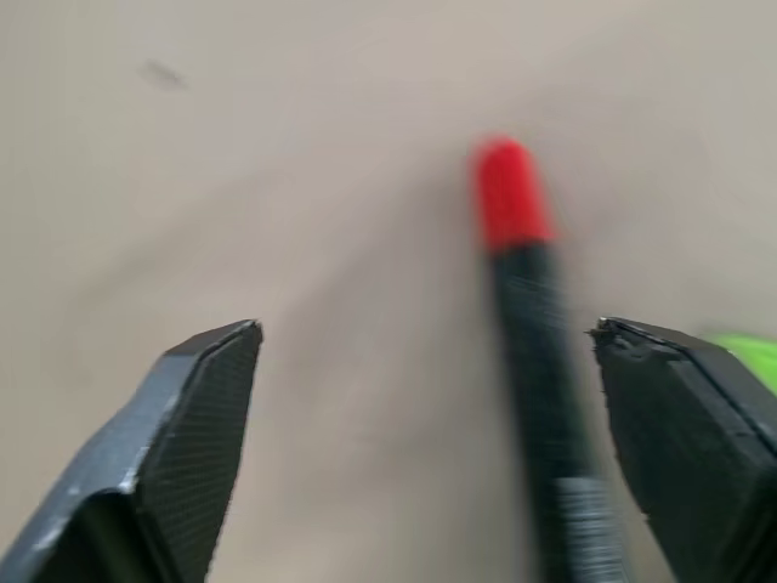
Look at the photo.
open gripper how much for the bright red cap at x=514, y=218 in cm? Looks like 1.6 cm.
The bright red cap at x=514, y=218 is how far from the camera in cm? About 11.8 cm.
